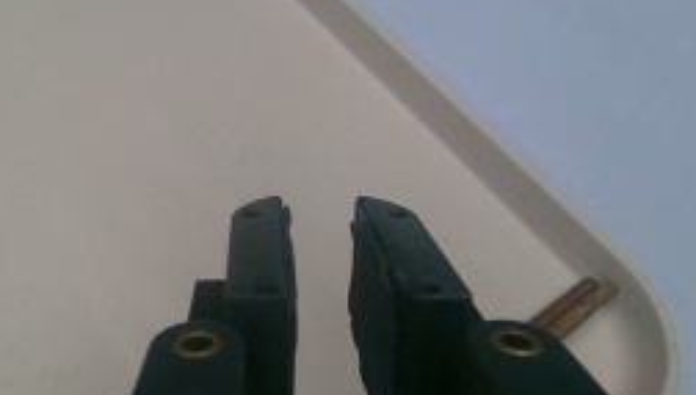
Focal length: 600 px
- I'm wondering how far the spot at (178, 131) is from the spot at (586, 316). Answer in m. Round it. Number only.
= 0.14
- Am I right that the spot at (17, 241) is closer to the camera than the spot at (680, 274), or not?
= yes
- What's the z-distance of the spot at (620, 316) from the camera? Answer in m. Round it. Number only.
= 0.18
